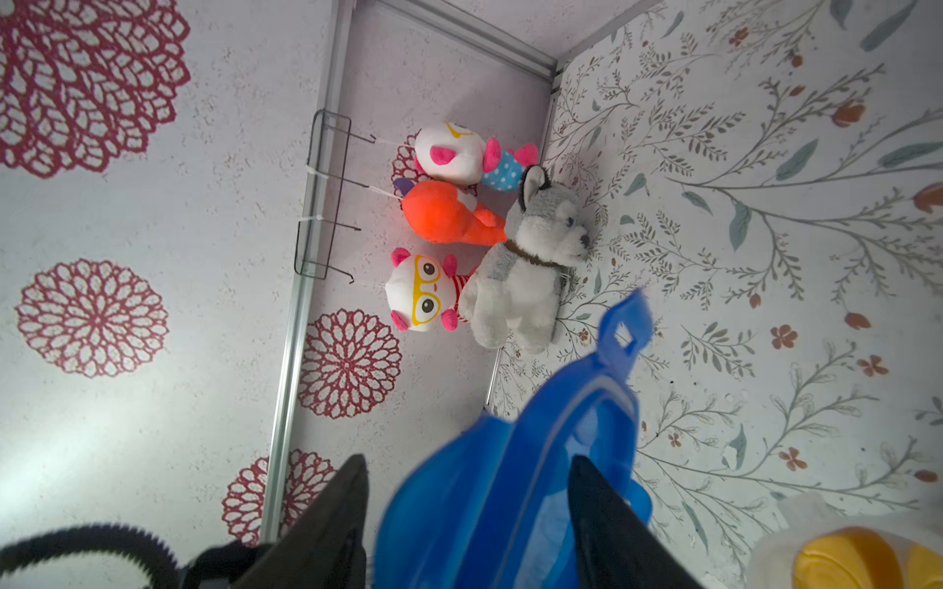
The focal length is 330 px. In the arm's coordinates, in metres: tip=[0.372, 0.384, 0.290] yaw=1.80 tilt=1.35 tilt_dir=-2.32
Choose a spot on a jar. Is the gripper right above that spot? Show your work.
Jar: pixel (841, 550)
Going straight down, the gripper lands at: (618, 476)
Error right in the image ≈ 0.009 m
Error up in the image ≈ -0.023 m
Image right, in the arm's axes = (cos(yaw), sin(yaw)) = (cos(1.80), sin(1.80)) = (-0.227, 0.974)
Image up, in the arm's axes = (-sin(yaw), cos(yaw)) = (-0.974, -0.227)
Move = error right · image right + error up · image up = 0.009 · (-0.227, 0.974) + (-0.023) · (-0.974, -0.227) = (0.020, 0.014) m
New position = tip + move = (0.372, 0.384) + (0.020, 0.014) = (0.392, 0.398) m
Distance to move = √(0.020² + 0.014²) = 0.024 m
Lined up (within 0.02 m)? 0.024 ≥ 0.02, so no
